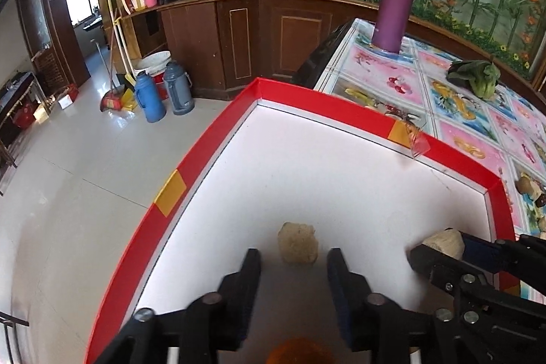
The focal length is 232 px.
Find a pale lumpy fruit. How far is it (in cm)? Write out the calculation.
Location: (297, 242)
Endpoints: (278, 243), (318, 243)
Apparent span = 318 - 278 = 40 px
Physical span ≈ 2.2 cm
Distance from the camera = focal length × physical span / apparent span = 232 × 2.2 / 40 = 12.8 cm
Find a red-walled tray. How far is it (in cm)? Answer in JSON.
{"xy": [325, 100], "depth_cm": 18.1}
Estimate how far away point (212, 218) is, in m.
0.14
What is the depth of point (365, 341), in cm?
6.6
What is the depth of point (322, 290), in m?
0.12
